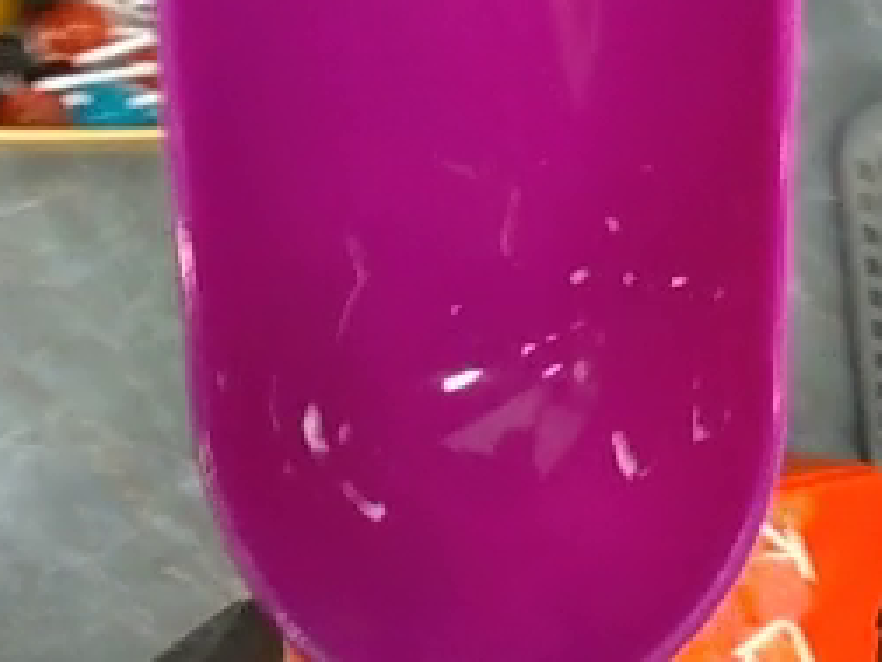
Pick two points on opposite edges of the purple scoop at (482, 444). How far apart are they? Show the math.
True size: about 5.6 cm
Endpoints: (201, 444), (778, 444)
Size in the image = 778 - 201 = 577 px
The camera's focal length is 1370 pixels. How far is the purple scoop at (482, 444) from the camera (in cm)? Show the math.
Distance = focal length * true size / size in the image = 1370 * 5.6 / 577 = 13.3 cm
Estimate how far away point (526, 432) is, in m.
0.142
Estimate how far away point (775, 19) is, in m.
0.121
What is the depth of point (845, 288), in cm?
47.1
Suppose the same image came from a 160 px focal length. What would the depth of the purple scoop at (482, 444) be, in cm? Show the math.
Distance = focal length * true size / size in the image = 160 * 5.6 / 577 = 1.6 cm
